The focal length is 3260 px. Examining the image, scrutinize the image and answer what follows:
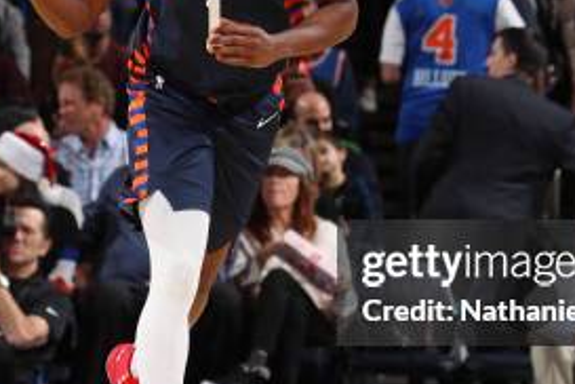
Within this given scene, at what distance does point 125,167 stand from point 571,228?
2.33 m

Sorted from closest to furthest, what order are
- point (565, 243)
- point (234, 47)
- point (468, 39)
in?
point (234, 47) → point (565, 243) → point (468, 39)

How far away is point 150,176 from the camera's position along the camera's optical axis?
31.5ft

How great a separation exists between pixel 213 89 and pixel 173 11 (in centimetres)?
26

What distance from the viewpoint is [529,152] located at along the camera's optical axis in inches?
620

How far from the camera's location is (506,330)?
15015 millimetres

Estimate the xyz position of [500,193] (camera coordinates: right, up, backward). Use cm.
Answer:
(102, 0, -1562)

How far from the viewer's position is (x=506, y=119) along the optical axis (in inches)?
619

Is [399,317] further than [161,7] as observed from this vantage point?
Yes

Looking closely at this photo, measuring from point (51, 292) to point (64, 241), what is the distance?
67 cm

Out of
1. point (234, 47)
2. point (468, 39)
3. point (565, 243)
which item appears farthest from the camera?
point (468, 39)

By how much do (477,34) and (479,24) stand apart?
60 millimetres

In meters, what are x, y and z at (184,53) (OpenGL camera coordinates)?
(-0.30, 0.41, -9.62)

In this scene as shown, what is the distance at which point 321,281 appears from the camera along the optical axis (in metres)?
15.4

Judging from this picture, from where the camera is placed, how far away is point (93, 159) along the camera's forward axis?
16.4 metres

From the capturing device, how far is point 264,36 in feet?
30.3

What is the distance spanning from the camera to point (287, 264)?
15292 mm

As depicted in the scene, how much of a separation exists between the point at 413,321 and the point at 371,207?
55.3 inches

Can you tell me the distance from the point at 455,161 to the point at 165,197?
6386 mm

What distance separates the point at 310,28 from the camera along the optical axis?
957cm

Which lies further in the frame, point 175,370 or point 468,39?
point 468,39

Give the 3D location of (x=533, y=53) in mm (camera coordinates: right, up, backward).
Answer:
(1220, 683, -16160)
